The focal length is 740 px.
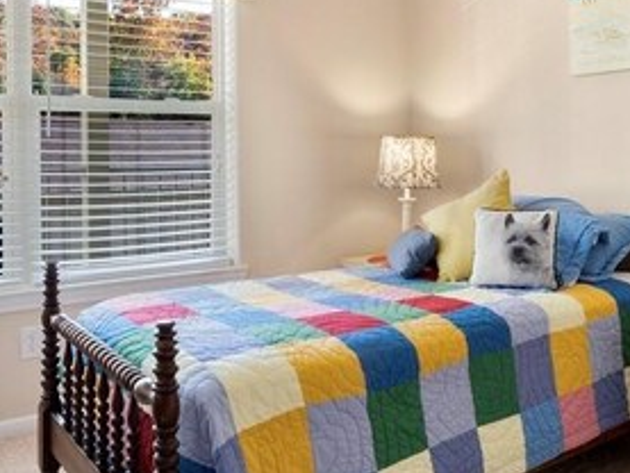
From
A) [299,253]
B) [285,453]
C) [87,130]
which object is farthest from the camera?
[299,253]

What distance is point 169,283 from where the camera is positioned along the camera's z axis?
3.47 metres

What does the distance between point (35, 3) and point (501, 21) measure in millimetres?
2118

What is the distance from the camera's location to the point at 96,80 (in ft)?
10.6

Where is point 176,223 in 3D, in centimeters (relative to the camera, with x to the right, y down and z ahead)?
(-64, -7, 353)

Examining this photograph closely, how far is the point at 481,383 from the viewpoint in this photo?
2214 mm

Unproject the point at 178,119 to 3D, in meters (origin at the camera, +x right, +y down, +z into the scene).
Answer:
(-0.63, -0.56, 3.46)

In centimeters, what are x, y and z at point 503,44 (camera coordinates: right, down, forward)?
(93, -94, 348)

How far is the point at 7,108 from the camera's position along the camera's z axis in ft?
9.98

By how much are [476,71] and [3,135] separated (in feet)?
7.26

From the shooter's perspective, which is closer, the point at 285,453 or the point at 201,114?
the point at 285,453

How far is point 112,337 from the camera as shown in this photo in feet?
7.38

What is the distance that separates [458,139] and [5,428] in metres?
2.44

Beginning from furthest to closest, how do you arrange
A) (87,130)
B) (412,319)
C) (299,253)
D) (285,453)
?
1. (299,253)
2. (87,130)
3. (412,319)
4. (285,453)

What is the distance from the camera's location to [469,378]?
2.19 meters

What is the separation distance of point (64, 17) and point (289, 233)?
4.84ft

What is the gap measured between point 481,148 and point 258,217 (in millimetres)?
1176

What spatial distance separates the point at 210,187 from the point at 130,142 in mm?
454

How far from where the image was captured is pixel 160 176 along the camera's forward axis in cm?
345

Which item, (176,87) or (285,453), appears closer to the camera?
(285,453)

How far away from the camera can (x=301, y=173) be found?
12.4ft

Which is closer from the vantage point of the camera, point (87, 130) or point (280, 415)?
point (280, 415)

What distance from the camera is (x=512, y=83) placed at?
346cm
